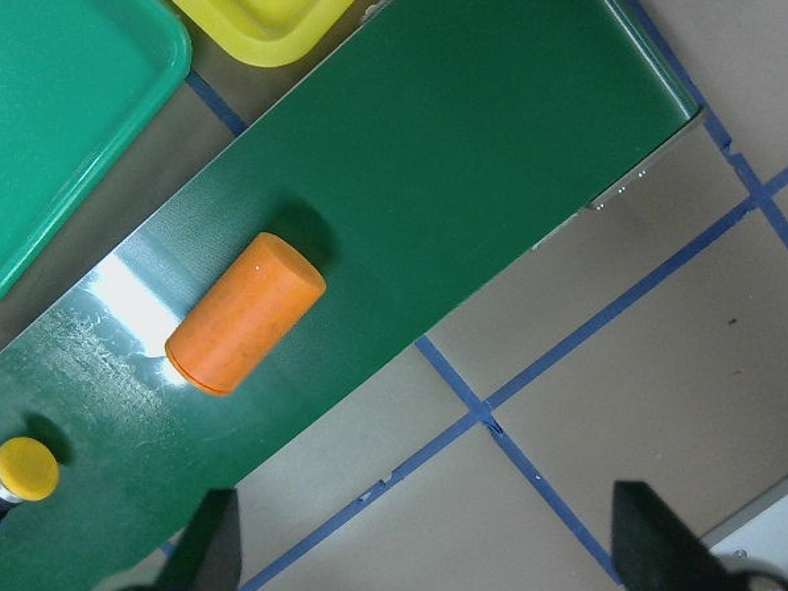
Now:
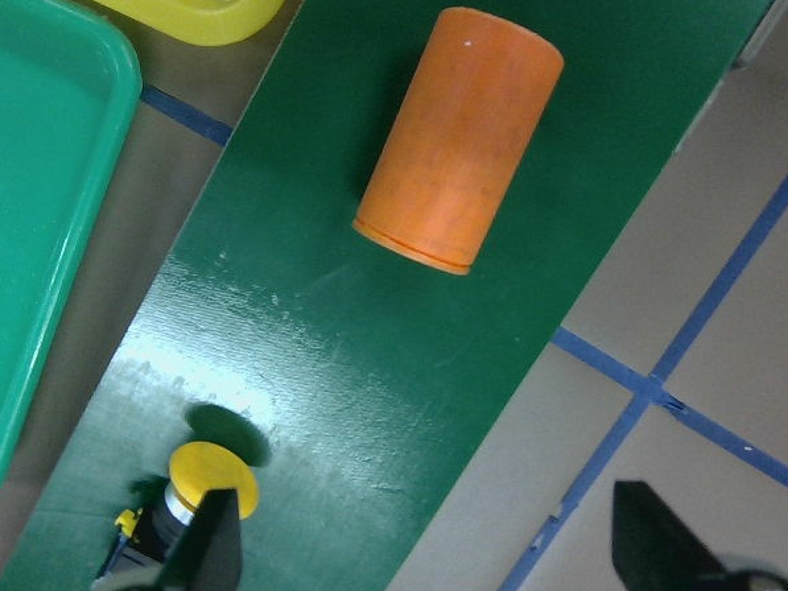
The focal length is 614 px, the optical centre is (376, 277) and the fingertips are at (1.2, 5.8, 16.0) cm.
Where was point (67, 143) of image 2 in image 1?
[120, 91]
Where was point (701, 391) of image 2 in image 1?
[519, 423]
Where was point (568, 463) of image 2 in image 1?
[405, 446]
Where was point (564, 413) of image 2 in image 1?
[414, 408]
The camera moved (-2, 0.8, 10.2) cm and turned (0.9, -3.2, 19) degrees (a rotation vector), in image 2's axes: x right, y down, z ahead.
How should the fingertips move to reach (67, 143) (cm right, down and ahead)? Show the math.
Same point in image 1: (120, 91)
Lens distortion: small
With the camera's turn undone = (120, 91) rotated by (-0.9, 3.2, -19) degrees = (116, 191)
Shift in x = 116 - 67 = 49 px
Pixels from centre = 116 - 376 = -260 px
Depth = (focal length × move right - pixels from centre × move ahead) / shift = (614 × (-2) - (-260) × 10.2) / 49 = (-1228 - (-2652)) / 49 = 1424 / 49 = 29.1 cm
Right of the camera = (x - centre x) × depth / focal length = (67 - 376) × 29.1 / 614 = -14.6 cm
Down from the camera = (y - centre y) × depth / focal length = (143 - 277) × 29.1 / 614 = -6.4 cm
Offset = (right, down, depth) - fingertips = (-14.6, -6.4, 29.1) - (1.2, 5.8, 16.0) = (-15.8, -12.2, 13.1) cm
Between the fingers? no
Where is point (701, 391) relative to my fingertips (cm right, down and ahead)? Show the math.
Same point in image 1: (519, 423)
Lens distortion: small
With the camera's turn undone = (519, 423) rotated by (-0.9, 3.2, -19) degrees = (598, 374)
Shift in x = 598 - 701 = -103 px
Pixels from centre = 598 - 376 = 222 px
Depth = (focal length × move right - pixels from centre × move ahead) / shift = (614 × (-2) - 222 × 10.2) / (-103) = (-1228 - 2264.4) / (-103) = -3492.4 / (-103) = 33.9 cm
Right of the camera = (x - centre x) × depth / focal length = (701 - 376) × 33.9 / 614 = 17.9 cm
Down from the camera = (y - centre y) × depth / focal length = (391 - 277) × 33.9 / 614 = 6.3 cm
Offset = (right, down, depth) - fingertips = (17.9, 6.3, 33.9) - (1.2, 5.8, 16.0) = (16.7, 0.5, 17.9) cm
Between the fingers? no
